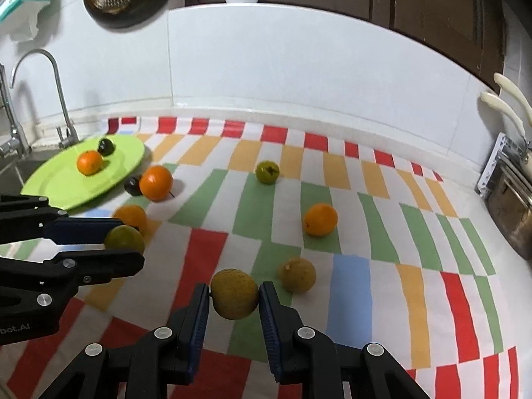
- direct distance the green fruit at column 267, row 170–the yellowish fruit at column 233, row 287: 192 mm.
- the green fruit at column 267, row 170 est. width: 29 mm.
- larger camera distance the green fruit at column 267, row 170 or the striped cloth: The green fruit.
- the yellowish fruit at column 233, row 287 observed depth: 111 mm.
